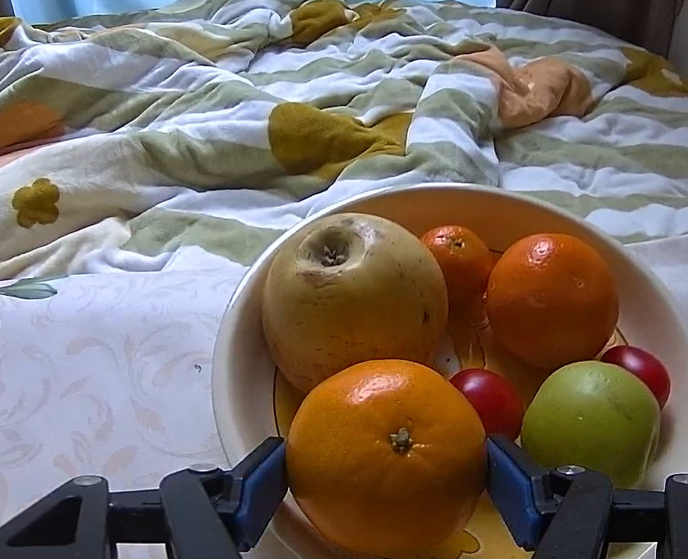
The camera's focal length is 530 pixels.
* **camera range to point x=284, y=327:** 182 millimeters.
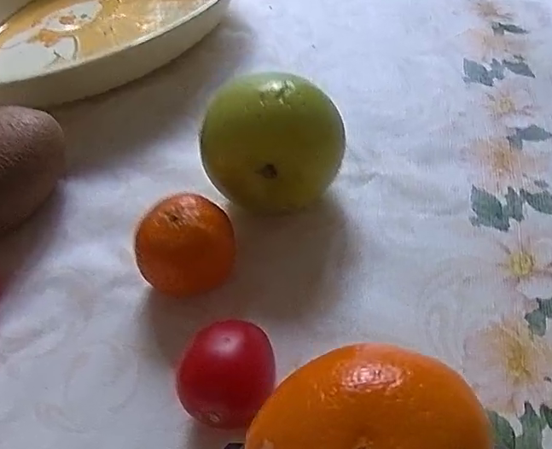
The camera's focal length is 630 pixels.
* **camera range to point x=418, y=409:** 108 millimeters.
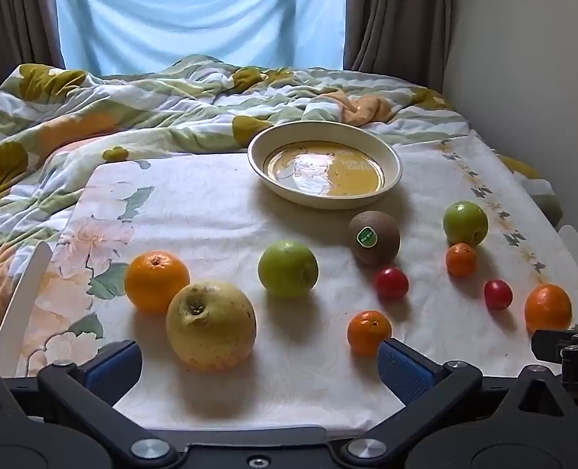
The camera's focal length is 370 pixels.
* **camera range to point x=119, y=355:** 115 millimeters.
